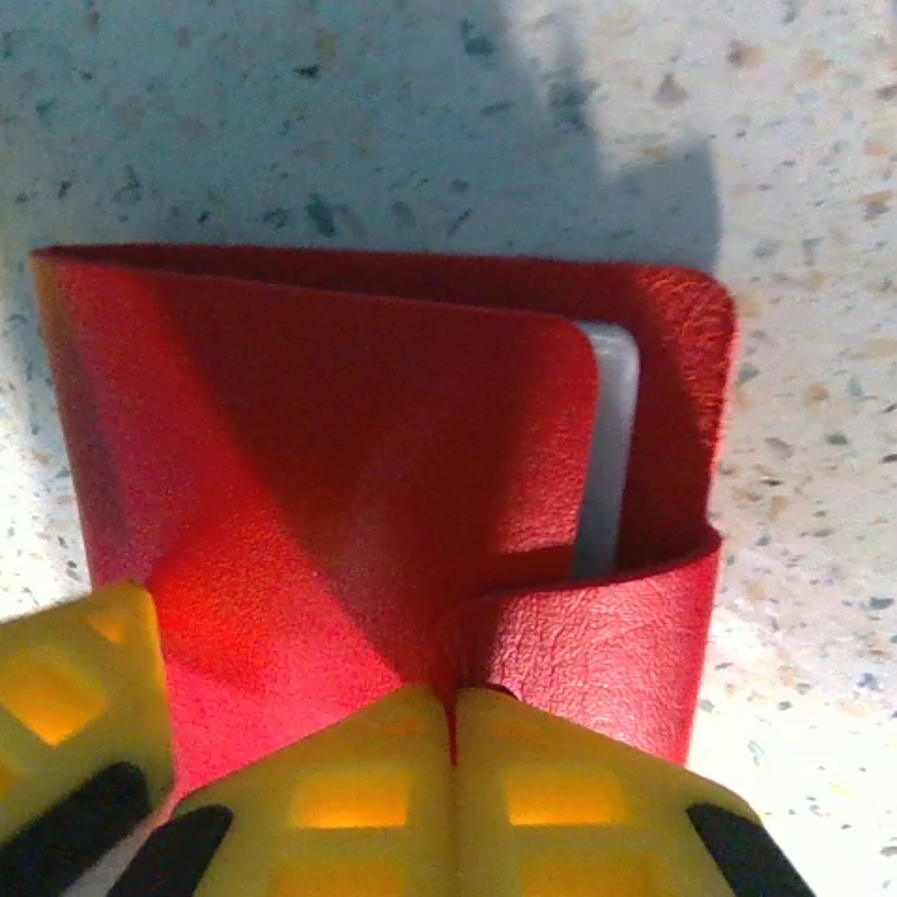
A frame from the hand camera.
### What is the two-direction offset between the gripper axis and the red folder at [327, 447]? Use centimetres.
left 1.5cm, up 3.5cm

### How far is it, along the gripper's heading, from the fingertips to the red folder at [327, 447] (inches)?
0.4in

